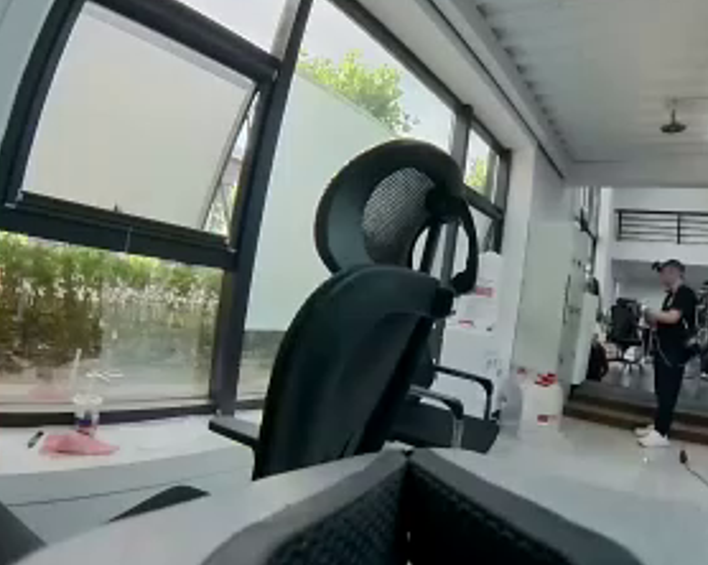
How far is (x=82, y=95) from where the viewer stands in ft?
3.823

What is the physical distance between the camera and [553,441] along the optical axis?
282.8cm

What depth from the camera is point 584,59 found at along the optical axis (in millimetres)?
2322

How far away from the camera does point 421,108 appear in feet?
8.452

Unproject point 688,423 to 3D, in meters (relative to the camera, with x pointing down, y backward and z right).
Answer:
(1.521, -3.008, 3.370)

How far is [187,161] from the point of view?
149.8 cm

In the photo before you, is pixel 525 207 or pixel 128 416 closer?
pixel 128 416

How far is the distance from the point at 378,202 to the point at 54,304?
136.1 cm

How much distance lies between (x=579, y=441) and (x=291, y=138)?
3.254 m

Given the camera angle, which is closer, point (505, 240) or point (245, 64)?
point (245, 64)

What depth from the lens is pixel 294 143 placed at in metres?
1.818

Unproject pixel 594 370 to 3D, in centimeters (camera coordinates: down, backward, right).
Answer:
(114.6, -424.9, 298.2)

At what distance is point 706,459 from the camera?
2.414 meters

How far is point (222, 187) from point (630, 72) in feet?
9.828

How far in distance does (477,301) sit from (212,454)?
1774 millimetres

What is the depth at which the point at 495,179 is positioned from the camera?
11.550 feet

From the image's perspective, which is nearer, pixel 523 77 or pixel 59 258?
pixel 59 258

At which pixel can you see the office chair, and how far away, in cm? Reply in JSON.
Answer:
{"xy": [347, 342], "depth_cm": 27.4}
